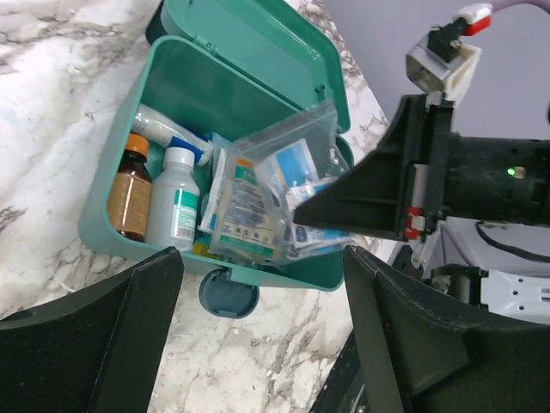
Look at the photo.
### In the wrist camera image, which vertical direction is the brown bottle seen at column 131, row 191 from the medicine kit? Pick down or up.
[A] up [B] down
[B]

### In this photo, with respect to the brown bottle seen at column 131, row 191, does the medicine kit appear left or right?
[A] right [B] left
[A]

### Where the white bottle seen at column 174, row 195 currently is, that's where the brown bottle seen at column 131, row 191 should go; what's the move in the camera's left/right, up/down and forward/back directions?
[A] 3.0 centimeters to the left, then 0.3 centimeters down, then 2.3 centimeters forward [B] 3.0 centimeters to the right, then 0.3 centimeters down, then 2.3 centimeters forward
[B]

